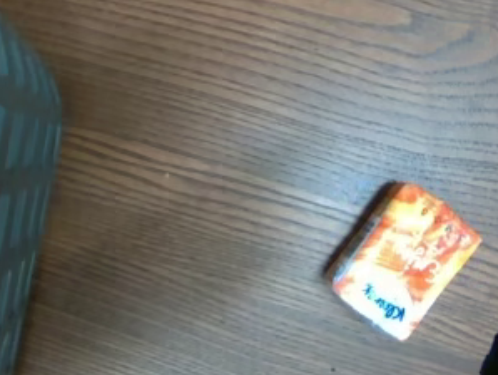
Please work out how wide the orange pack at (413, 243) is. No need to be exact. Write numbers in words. six centimetres
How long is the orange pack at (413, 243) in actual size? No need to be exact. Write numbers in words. eight centimetres
